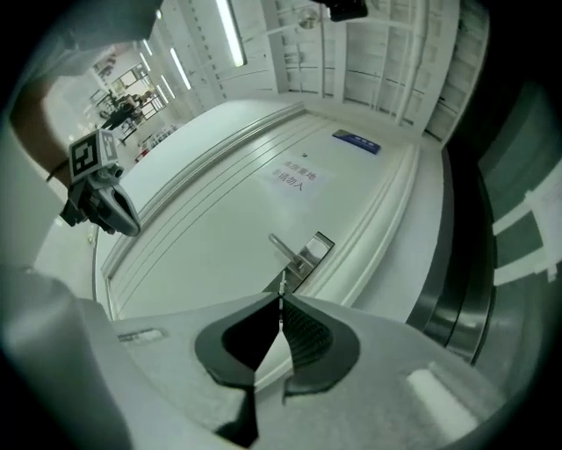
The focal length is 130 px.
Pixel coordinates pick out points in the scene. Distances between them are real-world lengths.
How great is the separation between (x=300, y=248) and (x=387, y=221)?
305 millimetres

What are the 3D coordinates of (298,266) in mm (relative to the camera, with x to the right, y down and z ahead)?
(50, 132, 393)

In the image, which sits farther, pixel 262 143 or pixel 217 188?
pixel 262 143

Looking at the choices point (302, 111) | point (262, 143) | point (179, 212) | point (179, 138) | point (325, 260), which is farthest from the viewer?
point (179, 138)

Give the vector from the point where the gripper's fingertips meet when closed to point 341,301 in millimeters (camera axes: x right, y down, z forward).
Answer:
(157, 142, 184)

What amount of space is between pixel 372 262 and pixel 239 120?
1.318m

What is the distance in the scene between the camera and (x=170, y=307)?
378mm

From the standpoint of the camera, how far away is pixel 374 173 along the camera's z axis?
530 millimetres

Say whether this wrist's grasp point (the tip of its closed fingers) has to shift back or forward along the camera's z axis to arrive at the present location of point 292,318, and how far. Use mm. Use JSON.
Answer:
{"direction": "back", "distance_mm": 20}

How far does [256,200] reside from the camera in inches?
21.59

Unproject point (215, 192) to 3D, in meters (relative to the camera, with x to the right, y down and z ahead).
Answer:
(-0.331, -0.154, 0.616)

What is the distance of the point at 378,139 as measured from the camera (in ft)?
2.176

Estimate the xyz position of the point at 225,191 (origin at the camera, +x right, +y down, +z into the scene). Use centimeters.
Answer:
(-27.6, -15.9, 61.0)

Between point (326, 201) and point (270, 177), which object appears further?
point (270, 177)

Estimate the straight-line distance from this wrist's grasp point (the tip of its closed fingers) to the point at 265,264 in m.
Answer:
0.325

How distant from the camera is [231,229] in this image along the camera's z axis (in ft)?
1.642

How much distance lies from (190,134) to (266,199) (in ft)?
4.105

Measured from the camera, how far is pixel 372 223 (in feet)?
1.261

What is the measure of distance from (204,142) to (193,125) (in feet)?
2.658

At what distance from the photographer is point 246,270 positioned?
16.47 inches

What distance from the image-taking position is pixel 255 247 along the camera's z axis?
451 mm

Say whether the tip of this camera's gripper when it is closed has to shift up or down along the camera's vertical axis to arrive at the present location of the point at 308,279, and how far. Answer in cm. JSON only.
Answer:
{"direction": "down", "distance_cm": 11.2}

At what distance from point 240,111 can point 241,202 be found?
4.068 ft

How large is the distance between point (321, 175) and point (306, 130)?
0.469 meters

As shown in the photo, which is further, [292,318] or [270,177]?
[270,177]

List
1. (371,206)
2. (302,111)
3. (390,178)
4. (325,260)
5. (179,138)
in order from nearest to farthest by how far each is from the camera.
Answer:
(325,260), (371,206), (390,178), (302,111), (179,138)

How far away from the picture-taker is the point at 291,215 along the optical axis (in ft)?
1.603
